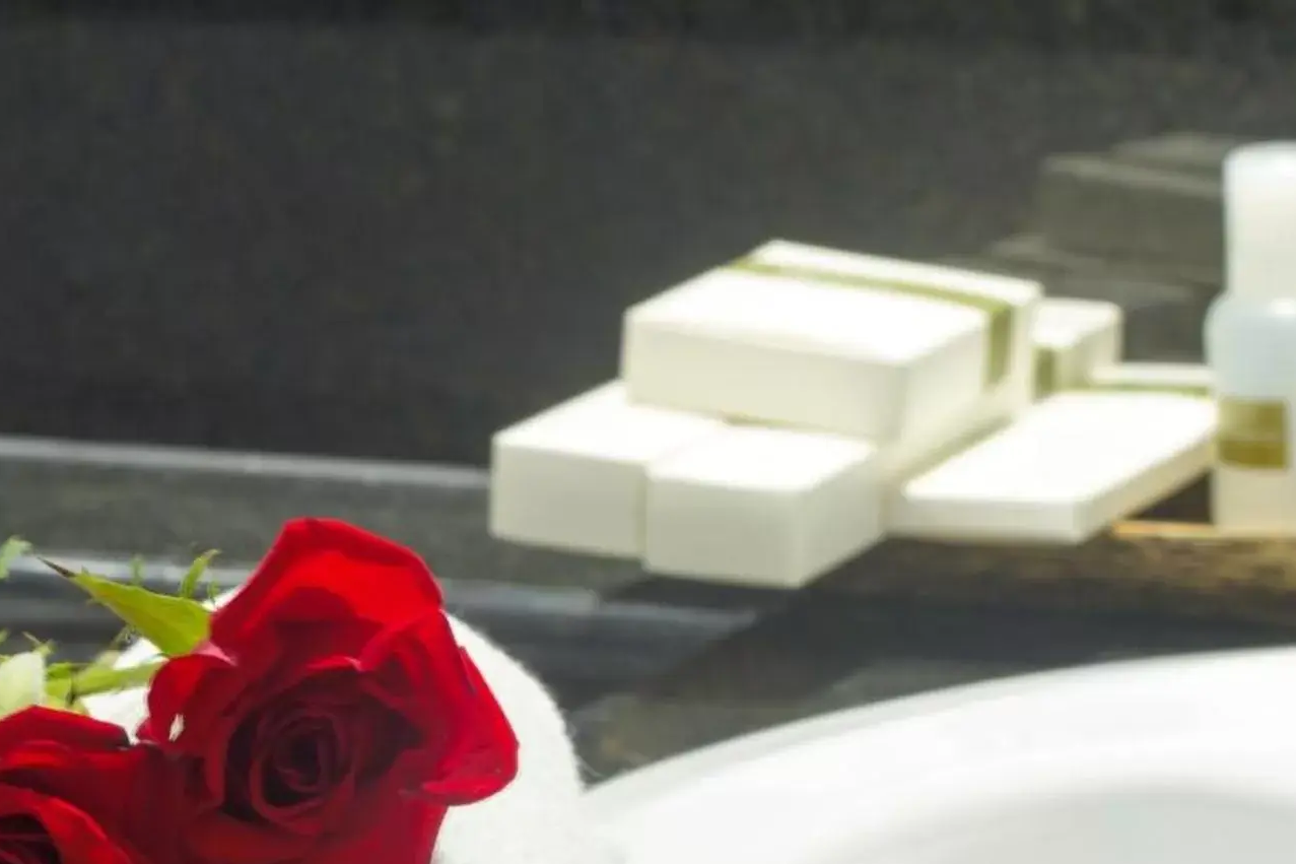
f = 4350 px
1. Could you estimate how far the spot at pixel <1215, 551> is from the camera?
1.002 m
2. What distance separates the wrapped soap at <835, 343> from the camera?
1.000 m
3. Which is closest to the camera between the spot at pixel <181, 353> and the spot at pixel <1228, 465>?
the spot at pixel <1228, 465>
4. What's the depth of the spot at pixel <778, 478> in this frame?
0.971 m
